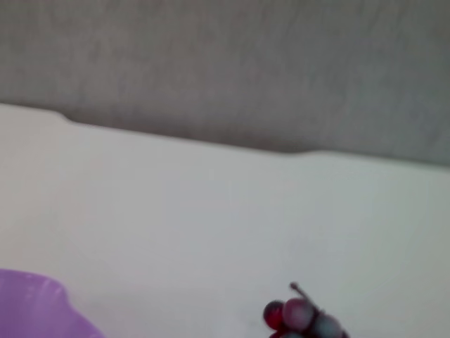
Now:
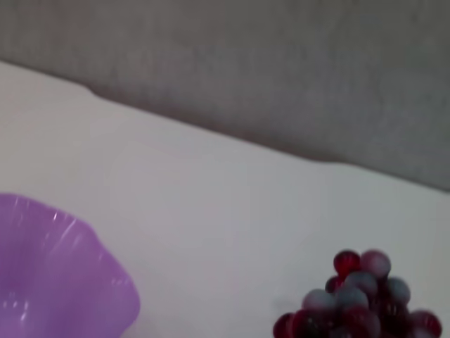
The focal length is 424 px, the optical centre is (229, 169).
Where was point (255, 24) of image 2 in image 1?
[206, 31]
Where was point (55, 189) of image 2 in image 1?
[37, 236]
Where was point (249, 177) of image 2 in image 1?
[224, 185]
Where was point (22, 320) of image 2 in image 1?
out of view
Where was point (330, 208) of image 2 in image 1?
[304, 204]
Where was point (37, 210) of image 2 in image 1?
[12, 281]
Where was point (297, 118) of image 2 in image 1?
[264, 115]
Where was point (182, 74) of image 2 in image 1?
[146, 87]
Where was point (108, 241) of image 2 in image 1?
[91, 283]
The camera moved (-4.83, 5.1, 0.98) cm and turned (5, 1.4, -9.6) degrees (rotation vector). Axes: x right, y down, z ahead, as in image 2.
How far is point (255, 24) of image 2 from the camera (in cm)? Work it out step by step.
In image 1: (206, 31)
Lens distortion: small
With the camera's turn undone = (206, 31) rotated by (-5, -1.4, 9.6) degrees = (216, 68)
Disparity in y = 68 - 24 = 44 px
Pixels from centre = 68 - 169 = -101 px
Depth = (focal length · move down - pixels from centre · move ahead) / disparity = (424 · 5.1 - (-101) · 0.98) / 44 = (2162.4 - (-98.98)) / 44 = 2261.38 / 44 = 51.4 cm
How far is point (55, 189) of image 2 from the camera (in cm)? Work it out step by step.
In image 1: (37, 236)
Lens distortion: small
With the camera's turn undone = (37, 236) rotated by (-5, -1.4, 9.6) degrees = (10, 240)
Disparity in y = 240 - 189 = 51 px
Pixels from centre = 240 - 169 = 71 px
Depth = (focal length · move down - pixels from centre · move ahead) / disparity = (424 · 5.1 - 71 · 0.98) / 51 = (2162.4 - 69.58) / 51 = 2092.82 / 51 = 41.0 cm
